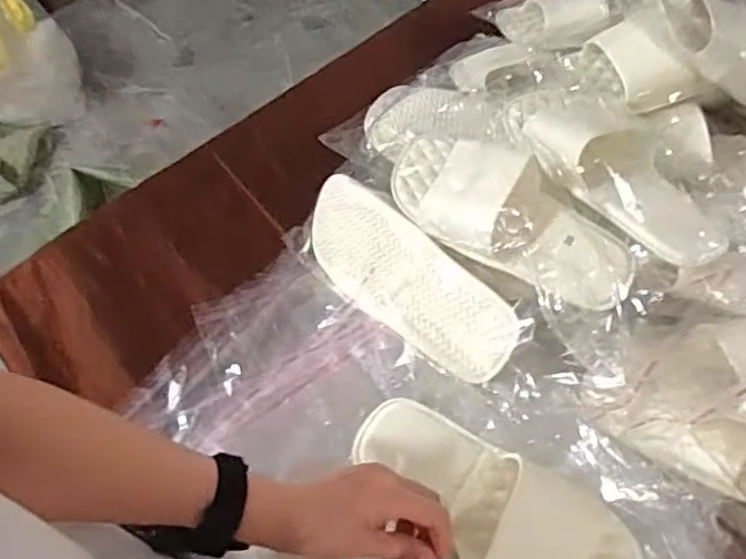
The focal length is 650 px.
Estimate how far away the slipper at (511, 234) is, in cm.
55.8
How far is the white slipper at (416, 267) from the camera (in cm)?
60.6
